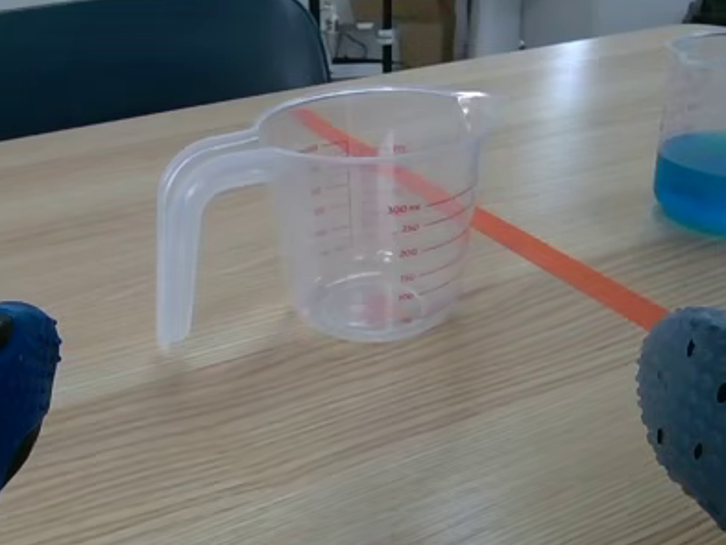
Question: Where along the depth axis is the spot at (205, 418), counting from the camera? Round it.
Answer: 0.26 metres

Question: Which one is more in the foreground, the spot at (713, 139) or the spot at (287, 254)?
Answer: the spot at (287, 254)

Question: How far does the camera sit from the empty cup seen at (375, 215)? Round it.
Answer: 0.27 metres

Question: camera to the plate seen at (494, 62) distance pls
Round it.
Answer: no plate in this image

